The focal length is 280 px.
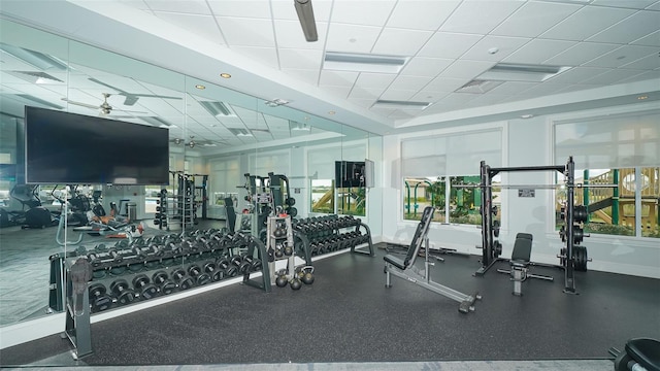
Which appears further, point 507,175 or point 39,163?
point 507,175

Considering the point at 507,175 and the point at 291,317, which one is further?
the point at 507,175

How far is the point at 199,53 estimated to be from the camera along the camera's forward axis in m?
2.68

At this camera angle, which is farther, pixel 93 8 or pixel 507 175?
pixel 507 175

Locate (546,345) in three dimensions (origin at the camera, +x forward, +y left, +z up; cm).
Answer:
(227, -177, -132)

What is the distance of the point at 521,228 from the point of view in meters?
5.10

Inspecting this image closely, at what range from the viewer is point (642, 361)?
50.0 inches

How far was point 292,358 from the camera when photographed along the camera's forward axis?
2082mm

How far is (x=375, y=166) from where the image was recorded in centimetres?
690

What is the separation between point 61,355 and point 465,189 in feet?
21.0

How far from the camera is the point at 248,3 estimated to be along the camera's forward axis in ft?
7.21

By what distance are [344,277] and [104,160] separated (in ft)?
10.4

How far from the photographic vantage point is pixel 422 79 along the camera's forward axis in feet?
12.3

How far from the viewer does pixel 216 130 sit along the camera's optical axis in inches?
170

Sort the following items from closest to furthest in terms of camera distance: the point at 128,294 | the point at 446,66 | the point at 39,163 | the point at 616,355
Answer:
the point at 616,355
the point at 39,163
the point at 128,294
the point at 446,66

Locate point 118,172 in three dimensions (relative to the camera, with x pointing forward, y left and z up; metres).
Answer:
(2.68, 2.06, 0.13)

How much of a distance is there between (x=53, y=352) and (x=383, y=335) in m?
2.63

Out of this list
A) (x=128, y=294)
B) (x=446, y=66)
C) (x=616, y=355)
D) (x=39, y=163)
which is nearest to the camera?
(x=616, y=355)

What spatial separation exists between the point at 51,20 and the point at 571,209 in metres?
5.86

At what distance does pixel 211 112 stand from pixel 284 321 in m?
3.06

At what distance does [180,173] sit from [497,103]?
5.04 metres

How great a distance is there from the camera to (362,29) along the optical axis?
256 cm

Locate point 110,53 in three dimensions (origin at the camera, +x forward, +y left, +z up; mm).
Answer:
(2750, 2185, 1321)
